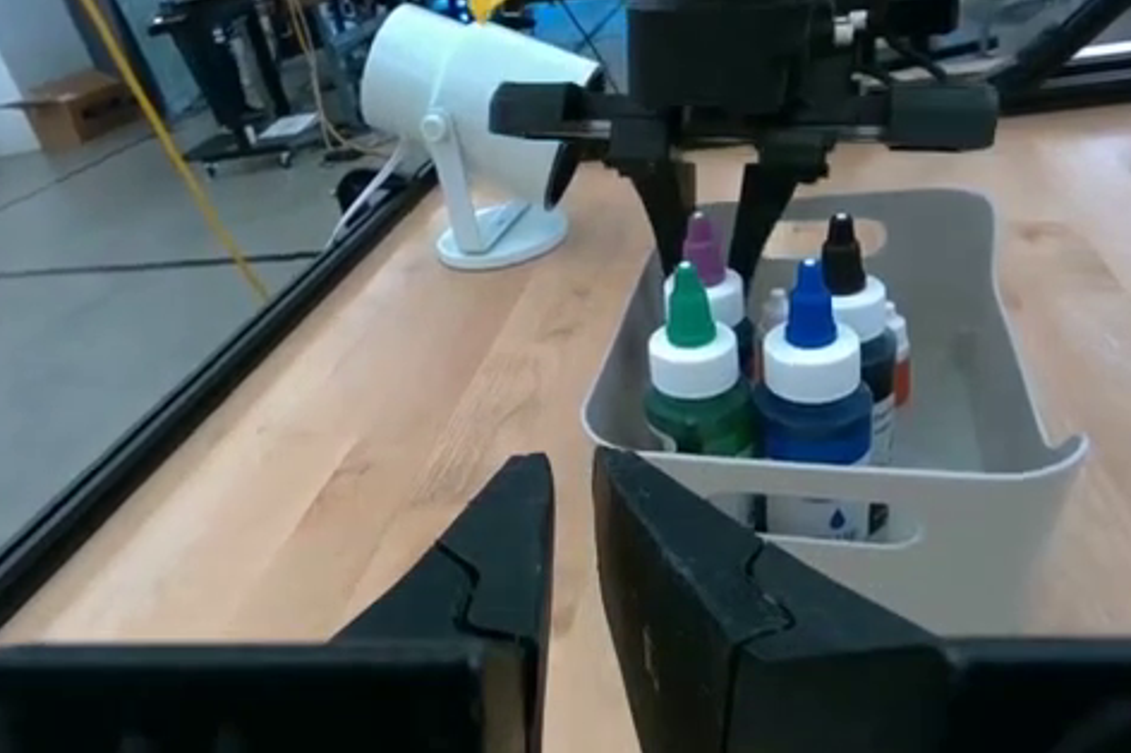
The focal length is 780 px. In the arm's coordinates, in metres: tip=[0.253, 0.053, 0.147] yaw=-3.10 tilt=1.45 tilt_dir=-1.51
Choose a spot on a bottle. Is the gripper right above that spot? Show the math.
Bottle: at (696, 396)
Spot straight below the gripper: below the image
Error right in the image ≈ 0.039 m
Error up in the image ≈ 0.116 m
Image right, in the arm's axes = (cos(yaw), sin(yaw)) = (cos(-3.10), sin(-3.10)) = (-0.999, -0.042)
Image up, in the arm's axes = (-sin(yaw), cos(yaw)) = (0.042, -0.999)
Move = error right · image right + error up · image up = 0.039 · (-0.999, -0.042) + 0.116 · (0.042, -0.999) = (-0.034, -0.118) m
Goal = tip + move = (0.253, 0.053) + (-0.034, -0.118) = (0.219, -0.065) m
Distance to move = √((-0.034)² + (-0.118)²) = 0.123 m
Lined up (within 0.02 m)? 0.123 ≥ 0.02, so no
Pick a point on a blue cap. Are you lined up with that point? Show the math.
Blue cap: at (808, 327)
Spot straight below the gripper: below the image
Error right in the image ≈ 0.074 m
Error up in the image ≈ 0.117 m
Image right, in the arm's axes = (cos(yaw), sin(yaw)) = (cos(-3.10), sin(-3.10)) = (-0.999, -0.042)
Image up, in the arm's axes = (-sin(yaw), cos(yaw)) = (0.042, -0.999)
Move = error right · image right + error up · image up = 0.074 · (-0.999, -0.042) + 0.117 · (0.042, -0.999) = (-0.069, -0.120) m
Goal = tip + move = (0.253, 0.053) + (-0.069, -0.120) = (0.184, -0.067) m
Distance to move = √((-0.069)² + (-0.120)²) = 0.138 m
Lined up (within 0.02 m)? 0.138 ≥ 0.02, so no
